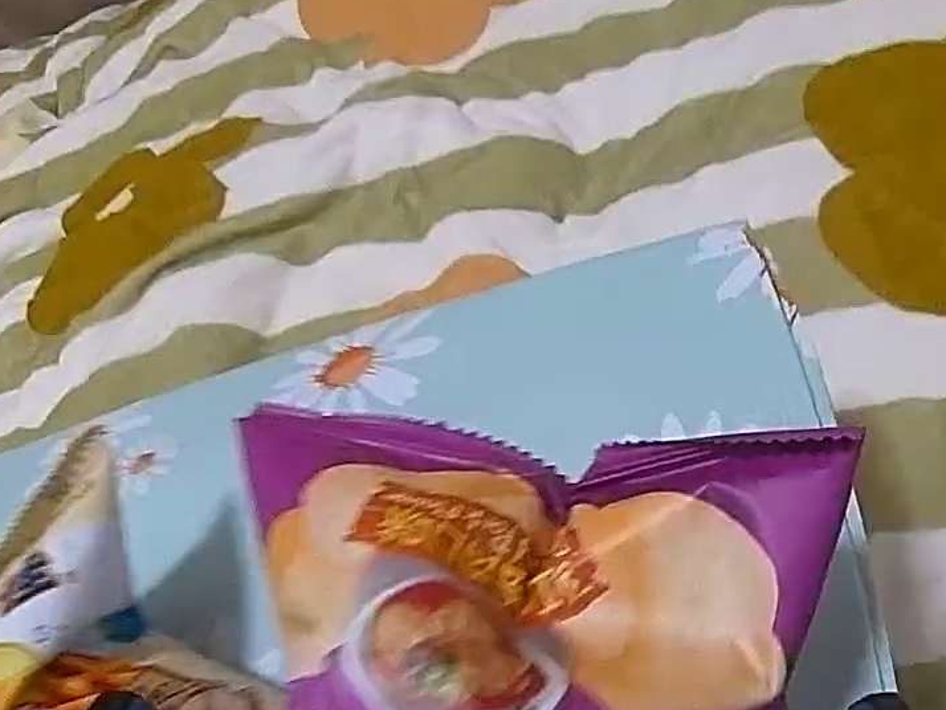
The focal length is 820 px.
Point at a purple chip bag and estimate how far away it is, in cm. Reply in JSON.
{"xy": [531, 670], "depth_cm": 12.8}
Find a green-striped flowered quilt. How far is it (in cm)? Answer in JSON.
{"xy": [546, 49], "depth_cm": 59.2}
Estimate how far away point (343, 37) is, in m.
0.680
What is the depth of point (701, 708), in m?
0.130
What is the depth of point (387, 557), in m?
0.137
